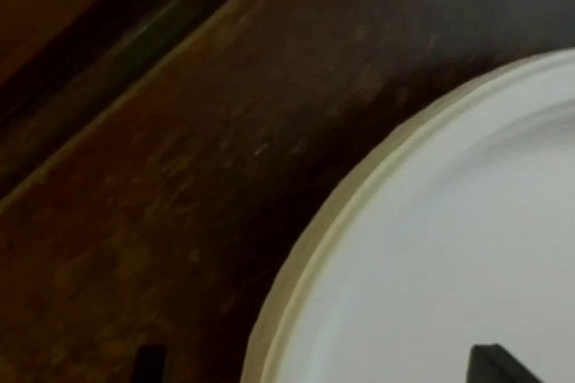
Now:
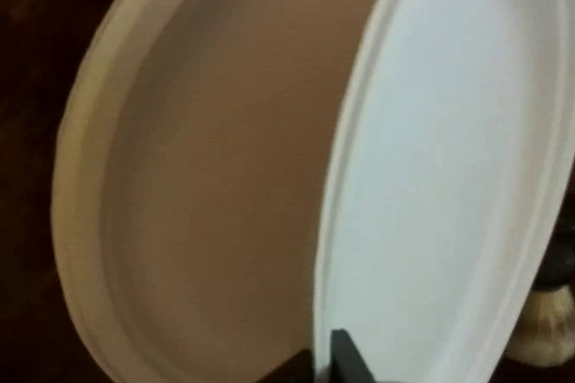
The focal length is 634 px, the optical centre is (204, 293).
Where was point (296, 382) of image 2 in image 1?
on the gripper
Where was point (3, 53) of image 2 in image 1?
[210, 340]
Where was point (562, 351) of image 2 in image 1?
out of view
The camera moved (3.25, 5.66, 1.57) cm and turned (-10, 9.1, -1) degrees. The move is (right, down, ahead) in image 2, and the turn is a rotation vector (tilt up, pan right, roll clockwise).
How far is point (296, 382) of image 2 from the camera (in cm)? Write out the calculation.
Same point in image 1: it moves with the camera, so can't triangulate
Depth ≈ 13.9 cm
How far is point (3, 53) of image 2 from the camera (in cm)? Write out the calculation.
Same point in image 1: (210, 340)
Lens distortion: small
Without the rotation = (210, 340) rotated by (10, -9.1, 1) degrees = (108, 228)
Parallax in y = 228 − 53 = 175 px
Pixels from centre = 228 − 293 = -65 px
Depth = (focal length × move down − pixels from centre × move ahead) ÷ parallax = (634 × 5.66 − (-65) × 1.57) ÷ 175 = (3588.44 − (-102.05)) ÷ 175 = 3690.49 ÷ 175 = 21.1 cm
